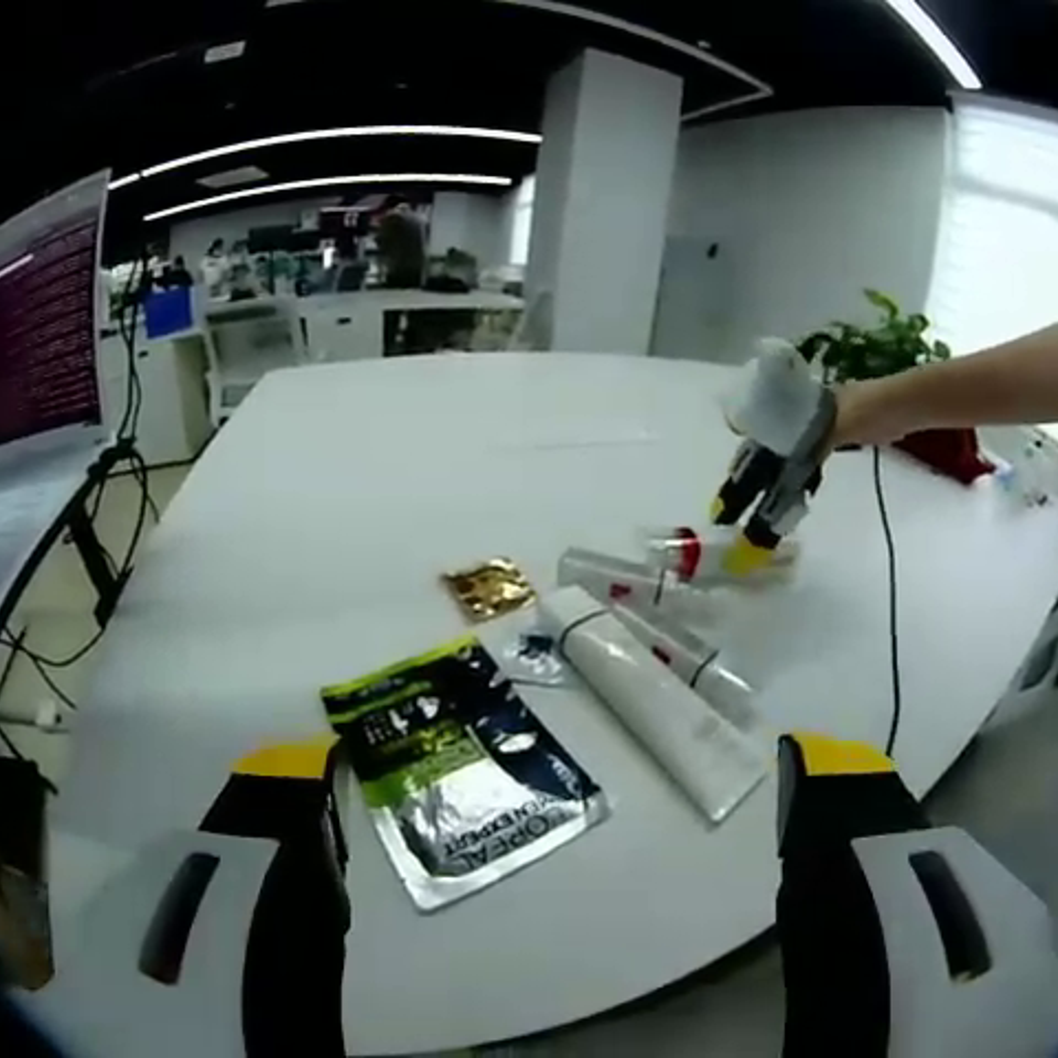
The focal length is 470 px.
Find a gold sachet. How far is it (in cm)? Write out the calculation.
Position in the image: (488, 589)
Opposite edges: (454, 601), (526, 577)
Apparent size = √((526 - 454)² + (601 - 577)²) = 76 px
Physical size ≈ 6.3 cm
Distance = focal length · physical size / apparent size = 470 · 6.3 / 76 = 39.0 cm
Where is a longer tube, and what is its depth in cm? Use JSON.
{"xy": [657, 710], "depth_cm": 26.8}
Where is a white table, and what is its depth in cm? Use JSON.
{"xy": [402, 463], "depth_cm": 55.1}
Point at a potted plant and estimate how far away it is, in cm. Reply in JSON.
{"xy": [887, 349], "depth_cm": 79.6}
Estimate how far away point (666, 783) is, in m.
0.242
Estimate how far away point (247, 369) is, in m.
1.508
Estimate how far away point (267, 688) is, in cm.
25.7
